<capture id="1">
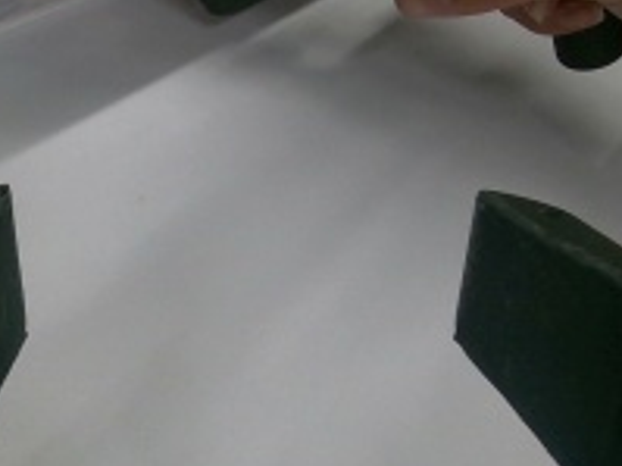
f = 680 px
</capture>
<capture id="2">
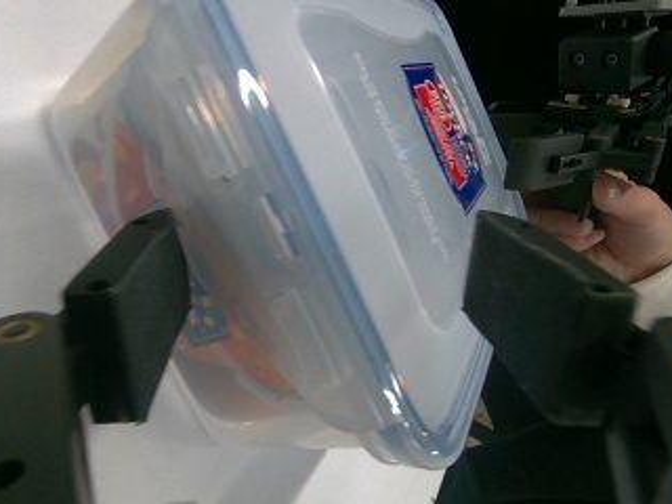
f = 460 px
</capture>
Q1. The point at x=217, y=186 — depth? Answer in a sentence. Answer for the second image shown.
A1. The point at x=217, y=186 sits about 8 cm away.

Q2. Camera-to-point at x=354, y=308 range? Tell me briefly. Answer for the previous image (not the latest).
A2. Roughly 20 cm from the viewpoint.

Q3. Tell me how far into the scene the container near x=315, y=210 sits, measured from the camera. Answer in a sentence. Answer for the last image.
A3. The depth is 8 cm.

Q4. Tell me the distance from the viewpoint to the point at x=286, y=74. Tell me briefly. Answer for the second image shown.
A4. Maybe 8 cm.

